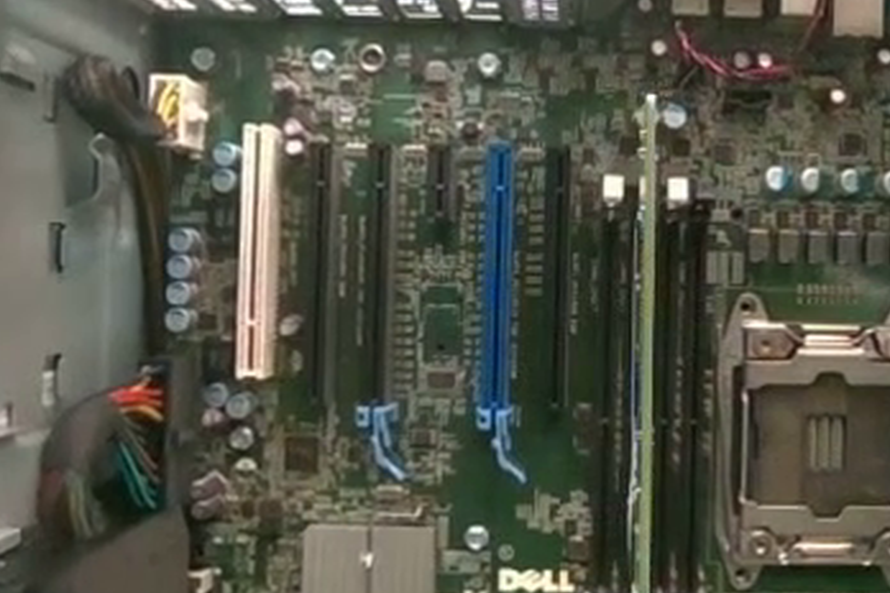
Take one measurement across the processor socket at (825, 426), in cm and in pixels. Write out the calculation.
Actual span: about 8.3 cm
Opposite edges: (823, 564), (827, 324)
Span in the image = sqrt((827 - 823)^2 + (564 - 324)^2) = 240 px
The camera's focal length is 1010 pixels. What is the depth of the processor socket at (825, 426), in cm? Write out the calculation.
Depth = focal length * actual span / span in the image = 1010 * 8.3 / 240 = 34.9 cm
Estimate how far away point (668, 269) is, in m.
0.351
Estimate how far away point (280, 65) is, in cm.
35.3
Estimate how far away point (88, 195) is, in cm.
30.9
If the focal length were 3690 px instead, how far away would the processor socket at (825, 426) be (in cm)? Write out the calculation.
Depth = focal length * actual span / span in the image = 3690 * 8.3 / 240 = 127.6 cm
